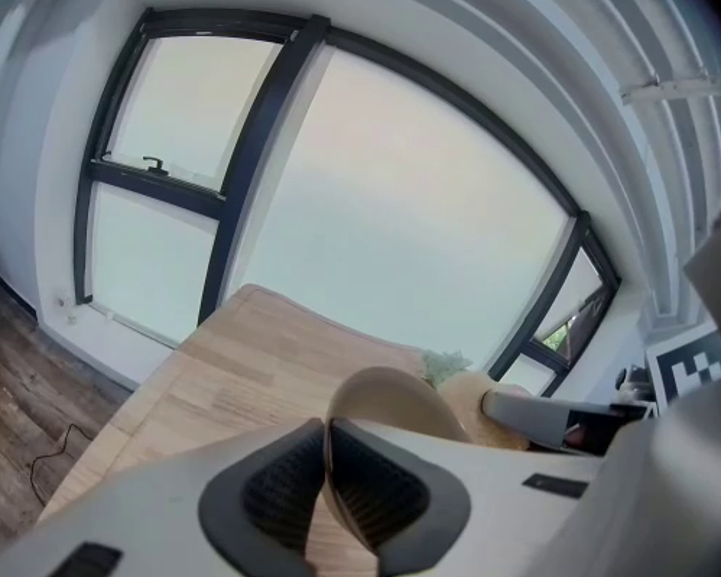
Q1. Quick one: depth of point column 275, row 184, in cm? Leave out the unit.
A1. 81.9

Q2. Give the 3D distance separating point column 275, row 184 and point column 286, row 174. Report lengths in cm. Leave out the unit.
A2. 6.4

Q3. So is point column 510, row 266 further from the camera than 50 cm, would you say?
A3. Yep

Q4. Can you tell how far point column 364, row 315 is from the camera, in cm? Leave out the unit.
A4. 106.0

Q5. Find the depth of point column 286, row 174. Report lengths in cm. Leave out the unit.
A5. 81.6

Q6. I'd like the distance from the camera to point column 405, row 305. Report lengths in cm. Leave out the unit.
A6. 107.5

